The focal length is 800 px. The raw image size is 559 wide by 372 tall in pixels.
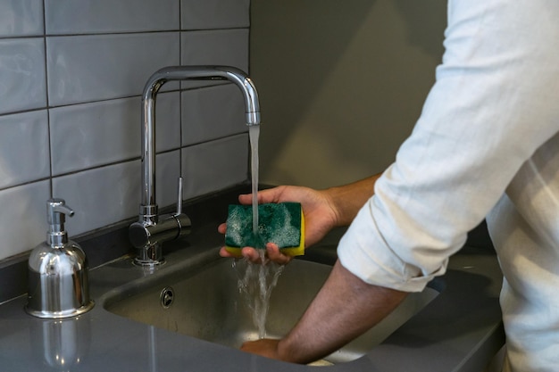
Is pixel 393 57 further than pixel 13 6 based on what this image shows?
Yes

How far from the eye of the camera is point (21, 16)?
1.09 m

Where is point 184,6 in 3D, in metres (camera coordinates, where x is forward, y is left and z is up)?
(1.39, 0.17, 0.31)

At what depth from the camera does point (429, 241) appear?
851 millimetres

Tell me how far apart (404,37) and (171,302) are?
619 mm

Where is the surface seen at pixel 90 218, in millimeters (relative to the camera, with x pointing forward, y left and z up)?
(1259, 297, -51)

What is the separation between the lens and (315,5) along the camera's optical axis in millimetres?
1511

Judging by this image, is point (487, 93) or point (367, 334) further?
point (367, 334)

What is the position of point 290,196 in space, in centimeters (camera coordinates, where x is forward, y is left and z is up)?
(132, -2, -2)

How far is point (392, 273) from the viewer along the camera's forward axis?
89 centimetres

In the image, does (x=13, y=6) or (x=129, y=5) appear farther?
(x=129, y=5)

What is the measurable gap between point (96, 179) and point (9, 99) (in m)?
0.22

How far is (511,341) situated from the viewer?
1.06 metres

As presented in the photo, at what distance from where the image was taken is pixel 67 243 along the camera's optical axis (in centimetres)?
108

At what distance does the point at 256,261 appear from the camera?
1.20 m

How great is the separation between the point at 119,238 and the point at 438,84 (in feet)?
2.18

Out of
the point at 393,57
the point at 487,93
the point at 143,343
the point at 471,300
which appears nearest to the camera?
the point at 487,93

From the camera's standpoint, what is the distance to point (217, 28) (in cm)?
149

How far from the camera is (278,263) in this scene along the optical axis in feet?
4.05

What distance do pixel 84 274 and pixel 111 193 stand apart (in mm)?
230

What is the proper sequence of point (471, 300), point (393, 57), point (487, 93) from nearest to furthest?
point (487, 93), point (471, 300), point (393, 57)

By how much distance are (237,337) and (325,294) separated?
48 cm

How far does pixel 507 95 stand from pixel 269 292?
71 cm
